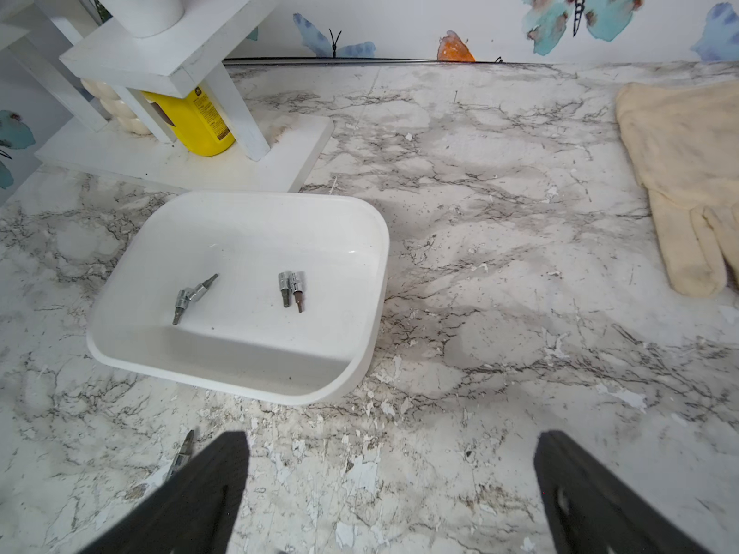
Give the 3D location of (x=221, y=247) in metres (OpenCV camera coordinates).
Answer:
(-0.165, -0.031, 0.355)

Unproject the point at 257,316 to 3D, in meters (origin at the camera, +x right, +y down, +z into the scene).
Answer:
(-0.108, 0.036, 0.310)

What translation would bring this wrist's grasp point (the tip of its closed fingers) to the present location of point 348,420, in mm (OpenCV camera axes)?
(-21, 58, 157)

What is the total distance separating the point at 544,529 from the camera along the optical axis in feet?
0.649

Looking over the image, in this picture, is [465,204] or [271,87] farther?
[271,87]

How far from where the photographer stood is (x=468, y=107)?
39.1 centimetres

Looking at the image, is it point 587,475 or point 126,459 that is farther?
point 126,459

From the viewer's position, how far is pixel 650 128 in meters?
0.306

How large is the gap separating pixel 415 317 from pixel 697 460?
0.210m

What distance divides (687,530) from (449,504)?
0.474 ft

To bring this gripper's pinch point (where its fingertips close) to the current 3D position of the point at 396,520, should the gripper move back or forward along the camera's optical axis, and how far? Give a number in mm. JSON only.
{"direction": "forward", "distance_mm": 121}

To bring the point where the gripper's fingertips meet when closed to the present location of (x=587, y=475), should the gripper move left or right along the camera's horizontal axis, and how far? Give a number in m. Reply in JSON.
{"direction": "right", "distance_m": 0.049}

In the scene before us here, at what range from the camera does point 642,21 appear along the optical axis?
13.90 inches

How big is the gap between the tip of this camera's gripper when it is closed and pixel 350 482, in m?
0.167

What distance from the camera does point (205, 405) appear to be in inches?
11.15

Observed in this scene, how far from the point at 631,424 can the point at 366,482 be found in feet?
0.636

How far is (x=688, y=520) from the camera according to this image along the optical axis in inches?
7.28

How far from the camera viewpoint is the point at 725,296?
0.235 metres

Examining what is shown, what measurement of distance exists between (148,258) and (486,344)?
32.2 cm

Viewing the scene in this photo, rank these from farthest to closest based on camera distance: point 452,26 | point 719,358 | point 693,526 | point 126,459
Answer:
point 452,26 → point 126,459 → point 719,358 → point 693,526

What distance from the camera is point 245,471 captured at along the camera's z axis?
0.330ft

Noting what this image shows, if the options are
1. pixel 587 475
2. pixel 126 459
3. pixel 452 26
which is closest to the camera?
pixel 587 475

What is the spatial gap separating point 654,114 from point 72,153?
2.510 ft

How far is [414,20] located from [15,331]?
615mm

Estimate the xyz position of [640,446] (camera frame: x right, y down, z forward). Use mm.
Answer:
(187, 109, 206)

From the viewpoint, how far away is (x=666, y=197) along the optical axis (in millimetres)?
274

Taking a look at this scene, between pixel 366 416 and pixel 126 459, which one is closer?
pixel 366 416
